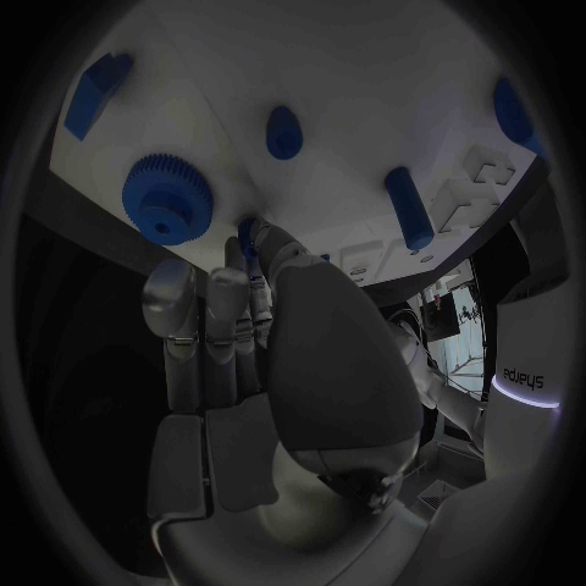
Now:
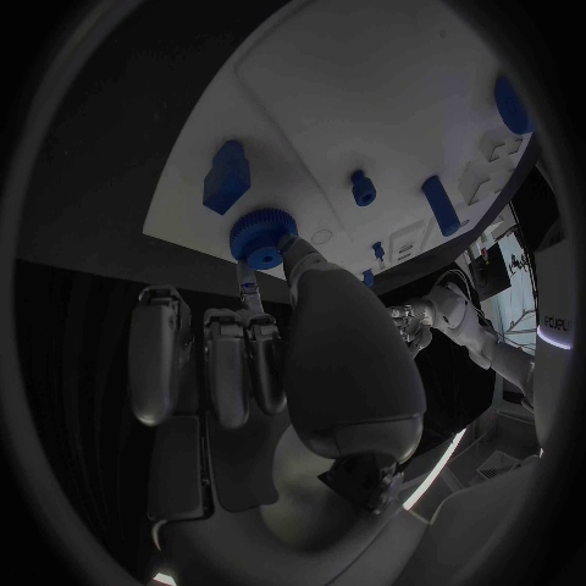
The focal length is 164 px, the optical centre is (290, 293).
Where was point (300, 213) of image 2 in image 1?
[213, 176]
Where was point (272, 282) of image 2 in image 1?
[195, 272]
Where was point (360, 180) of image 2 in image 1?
[280, 114]
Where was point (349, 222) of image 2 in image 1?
[277, 203]
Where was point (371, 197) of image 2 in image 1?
[294, 142]
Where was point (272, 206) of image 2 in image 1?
[174, 157]
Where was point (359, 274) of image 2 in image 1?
hidden
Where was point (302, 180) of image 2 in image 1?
[210, 120]
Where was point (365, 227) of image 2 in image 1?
[302, 220]
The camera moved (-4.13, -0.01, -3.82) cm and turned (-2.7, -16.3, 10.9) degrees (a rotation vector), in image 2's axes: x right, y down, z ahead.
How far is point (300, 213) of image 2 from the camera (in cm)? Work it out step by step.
Same point in image 1: (213, 176)
Lens distortion: too large to triangulate
Estimated depth ≈ 13.1 cm
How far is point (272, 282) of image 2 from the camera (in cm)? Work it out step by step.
Same point in image 1: (195, 272)
Lens distortion: too large to triangulate
Estimated depth ≈ 26.1 cm
